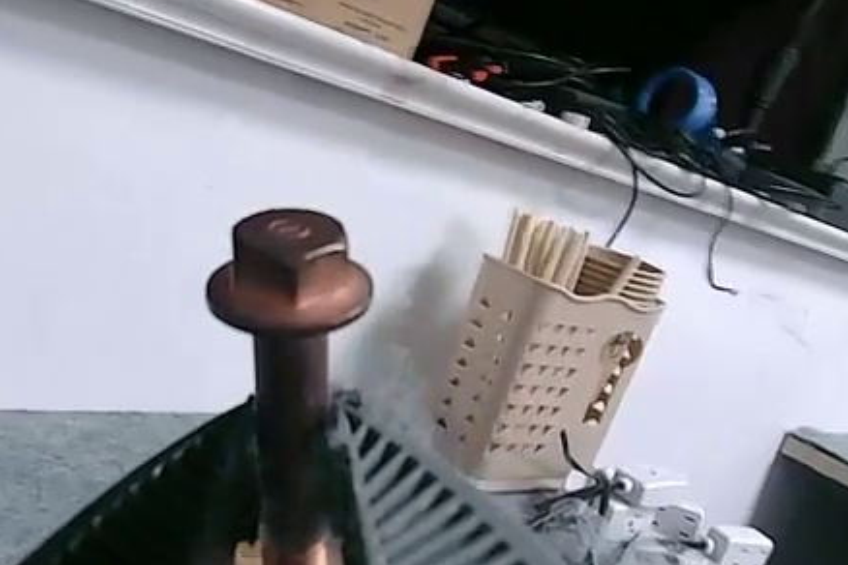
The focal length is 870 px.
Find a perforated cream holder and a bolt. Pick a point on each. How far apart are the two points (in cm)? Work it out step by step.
Perforated cream holder: pixel (545, 360), depth ≈ 61.8 cm
Bolt: pixel (291, 285), depth ≈ 10.3 cm
Offset across the image ≈ 17.7 cm
Depth offset = 61.8 - 10.3 = 51.5 cm
Distance = √(offset across the image² + depth offset²) = √(17.7² + 51.5²) = 54.5 cm
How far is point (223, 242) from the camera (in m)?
0.557
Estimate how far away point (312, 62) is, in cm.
51.7
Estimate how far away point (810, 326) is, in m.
1.015
